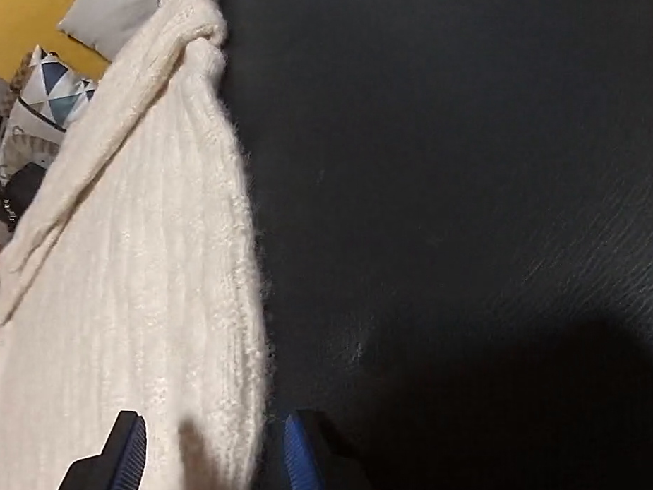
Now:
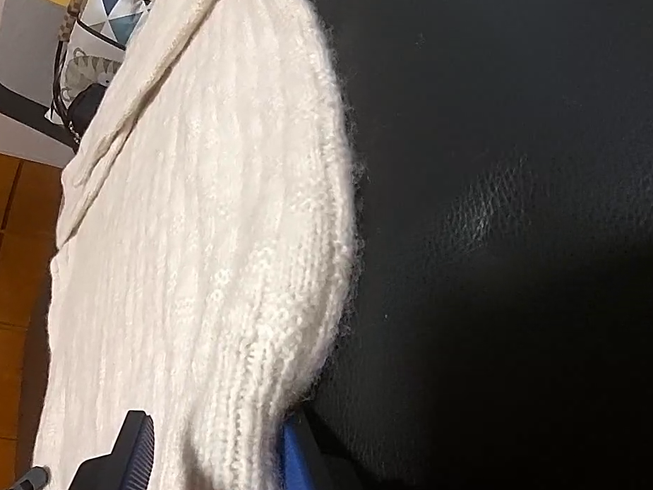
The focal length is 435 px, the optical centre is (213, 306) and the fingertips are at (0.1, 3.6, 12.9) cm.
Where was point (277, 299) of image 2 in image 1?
[205, 404]
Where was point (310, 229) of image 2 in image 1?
[225, 344]
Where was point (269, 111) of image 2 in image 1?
[191, 233]
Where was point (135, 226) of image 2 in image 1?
[70, 323]
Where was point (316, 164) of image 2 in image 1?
[229, 287]
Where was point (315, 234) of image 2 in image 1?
[229, 347]
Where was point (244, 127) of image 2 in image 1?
[169, 244]
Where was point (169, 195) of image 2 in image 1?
[101, 298]
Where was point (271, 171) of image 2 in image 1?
[193, 293]
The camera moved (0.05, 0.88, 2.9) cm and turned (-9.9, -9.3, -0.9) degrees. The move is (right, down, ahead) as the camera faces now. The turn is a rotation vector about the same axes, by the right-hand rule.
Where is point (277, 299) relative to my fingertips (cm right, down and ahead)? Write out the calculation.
Match in image 1: (205, 404)
Lens distortion: too large to triangulate
Depth by eye ≈ 12.5 cm
Right of the camera = (x - centre x) · depth / focal length = (277 - 213) · 12.5 / 435 = 1.8 cm
Down from the camera = (y - centre y) · depth / focal length = (299 - 306) · 12.5 / 435 = -0.2 cm
Offset = (right, down, depth) - fingertips = (1.8, -0.2, 12.5) - (0.1, 3.6, 12.9) = (1.7, -3.8, -0.4) cm
Is that point where the fingertips would close? no
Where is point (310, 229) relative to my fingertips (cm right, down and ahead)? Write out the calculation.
Match in image 1: (225, 344)
Lens distortion: small
Corrected for the turn = (225, 344) rotated by (9.9, 9.3, 0.9) degrees = (297, 269)
Parallax in y = 269 - 229 = 40 px
Pixels from centre = 269 - 306 = -37 px
Depth = (focal length · move down - pixels from centre · move ahead) / parallax = (435 · 0.88 - (-37) · 2.9) / 40 = (382.8 - (-107.3)) / 40 = 490.1 / 40 = 12.3 cm
Right of the camera = (x - centre x) · depth / focal length = (310 - 213) · 12.3 / 435 = 2.7 cm
Down from the camera = (y - centre y) · depth / focal length = (229 - 306) · 12.3 / 435 = -2.2 cm
Offset = (right, down, depth) - fingertips = (2.7, -2.2, 12.3) - (0.1, 3.6, 12.9) = (2.6, -5.8, -0.6) cm
Is that point where the fingertips would close? no
